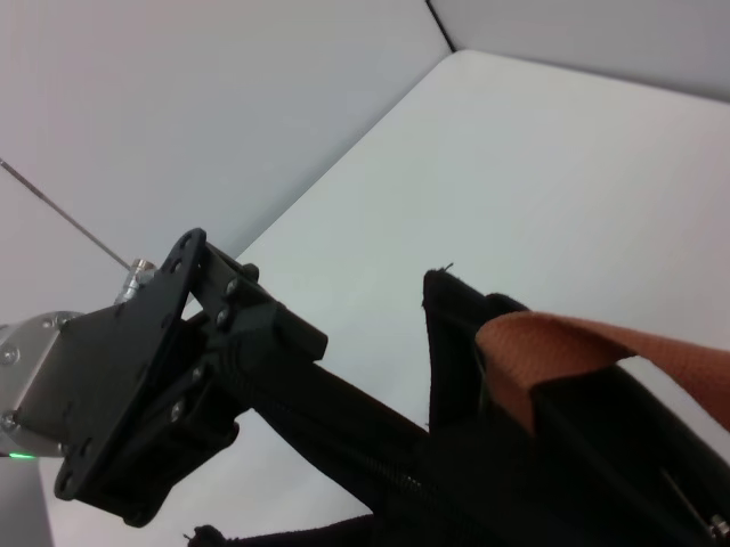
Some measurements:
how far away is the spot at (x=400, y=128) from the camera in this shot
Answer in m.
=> Somewhere near 0.700 m.
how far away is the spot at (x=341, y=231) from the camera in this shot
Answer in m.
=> Somewhere near 0.639 m.
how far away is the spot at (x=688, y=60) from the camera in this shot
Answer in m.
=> Somewhere near 0.495 m.
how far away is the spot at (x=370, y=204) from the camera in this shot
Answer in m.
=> Somewhere near 0.643 m.
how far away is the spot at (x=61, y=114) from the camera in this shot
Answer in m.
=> Somewhere near 0.600 m.
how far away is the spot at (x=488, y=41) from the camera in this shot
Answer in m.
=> Somewhere near 0.697 m.
